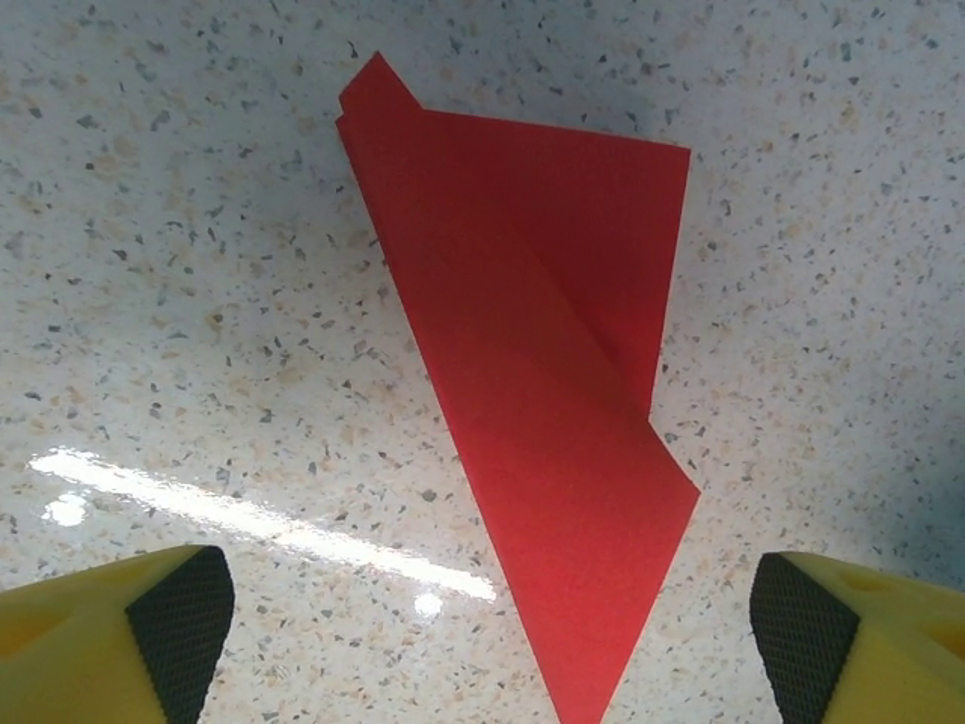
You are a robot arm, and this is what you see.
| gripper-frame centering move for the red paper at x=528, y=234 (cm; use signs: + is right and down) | [1, -4] |
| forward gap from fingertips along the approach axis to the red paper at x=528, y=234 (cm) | 7 |
